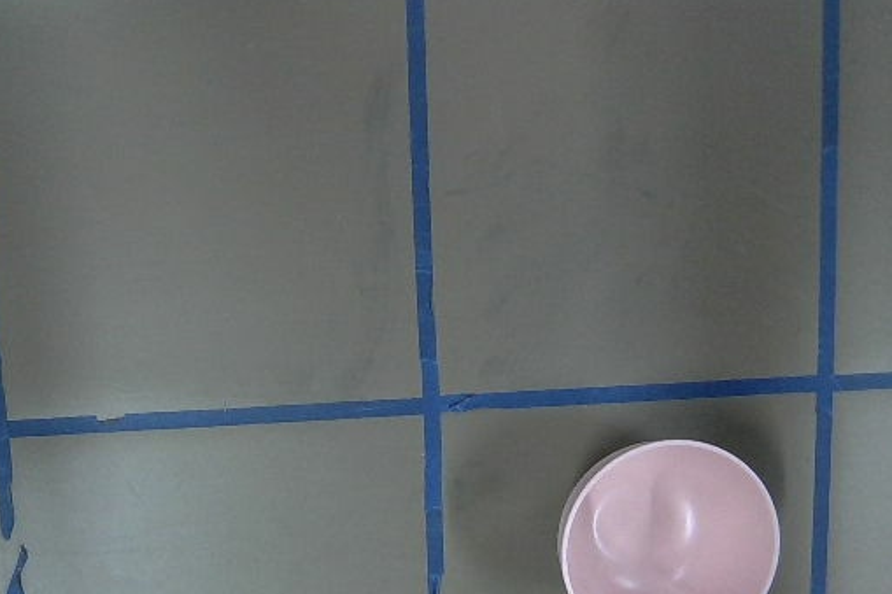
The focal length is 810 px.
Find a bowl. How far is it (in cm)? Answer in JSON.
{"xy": [670, 538], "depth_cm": 47.8}
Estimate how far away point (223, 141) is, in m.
0.438
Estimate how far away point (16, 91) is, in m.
0.427
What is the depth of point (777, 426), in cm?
48.3
